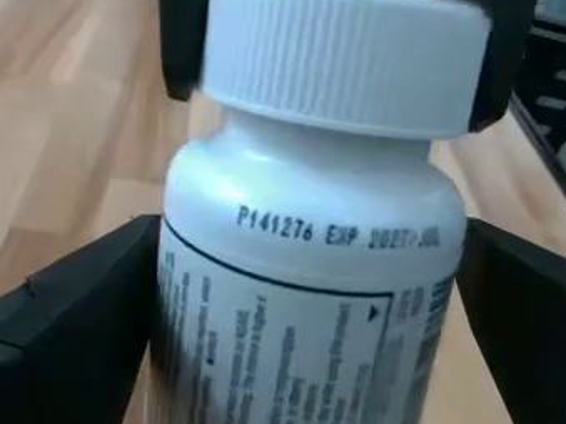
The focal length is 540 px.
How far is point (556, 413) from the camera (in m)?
0.08
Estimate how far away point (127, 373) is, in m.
0.09
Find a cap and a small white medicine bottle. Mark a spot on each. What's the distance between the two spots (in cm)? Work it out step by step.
Cap: at (339, 54), depth ~ 7.5 cm
Small white medicine bottle: at (313, 234), depth ~ 7.5 cm
Gap in the image plane ~ 2.5 cm
Depth gap = 7.5 - 7.5 = 0.0 cm
Total distance = sqrt(gap in the image plane**2 + depth gap**2) = sqrt(2.5**2 + 0.0**2) = 2.5 cm
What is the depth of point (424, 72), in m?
0.08
